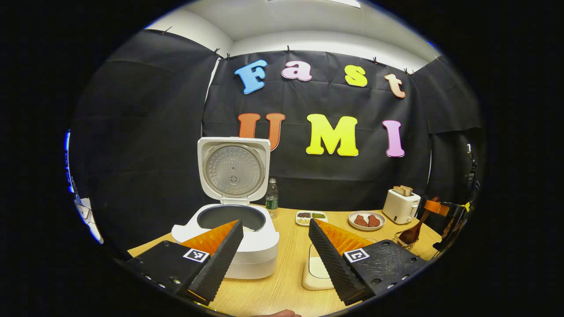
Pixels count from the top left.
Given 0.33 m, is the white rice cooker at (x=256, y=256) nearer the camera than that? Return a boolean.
true
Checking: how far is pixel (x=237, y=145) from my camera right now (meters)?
0.407
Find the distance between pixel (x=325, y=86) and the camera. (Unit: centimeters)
82.3
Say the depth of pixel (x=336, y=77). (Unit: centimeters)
80.0
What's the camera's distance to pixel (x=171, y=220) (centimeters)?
62.3
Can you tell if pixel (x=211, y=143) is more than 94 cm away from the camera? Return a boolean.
false
